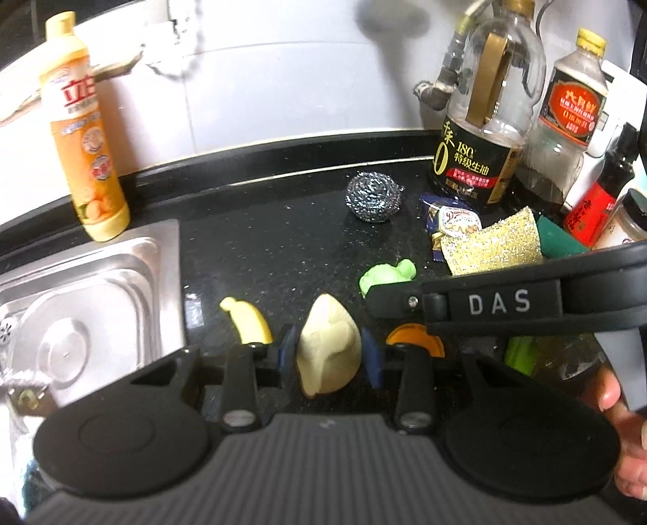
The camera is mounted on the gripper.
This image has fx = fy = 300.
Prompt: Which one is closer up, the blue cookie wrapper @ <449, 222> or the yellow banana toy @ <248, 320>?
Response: yellow banana toy

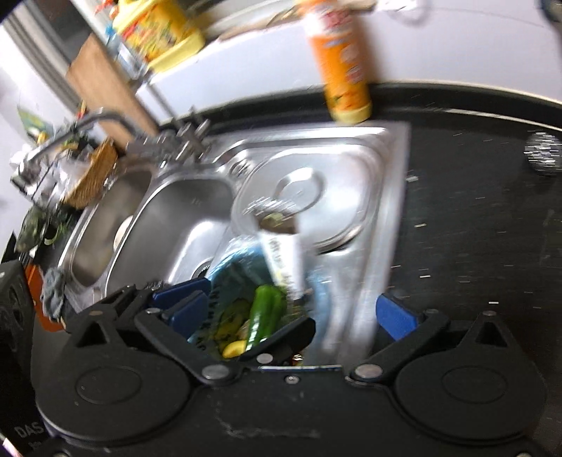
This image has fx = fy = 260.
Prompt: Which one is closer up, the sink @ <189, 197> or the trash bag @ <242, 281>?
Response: trash bag

